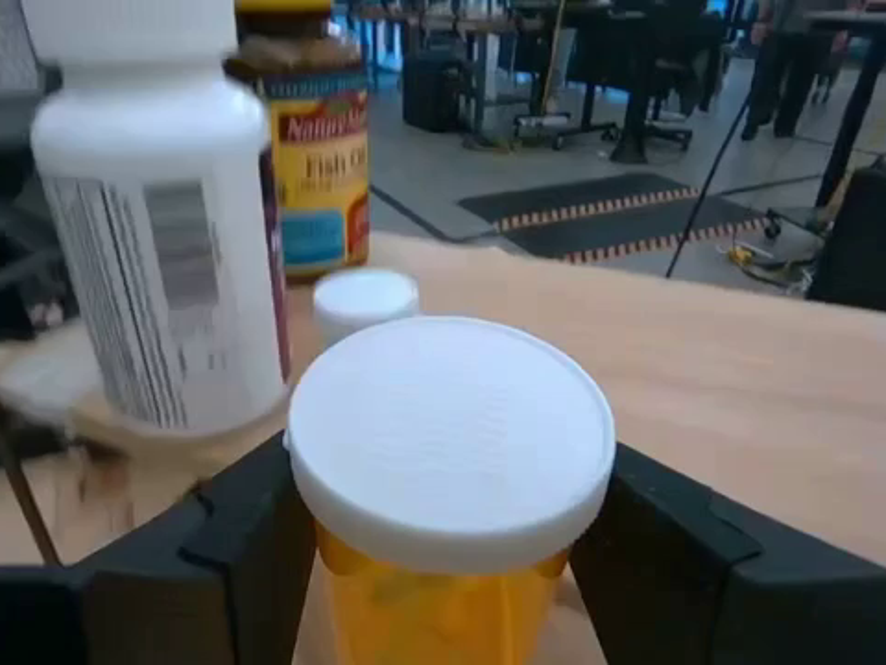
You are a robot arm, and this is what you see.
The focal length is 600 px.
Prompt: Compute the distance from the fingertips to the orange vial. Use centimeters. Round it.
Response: 4 cm

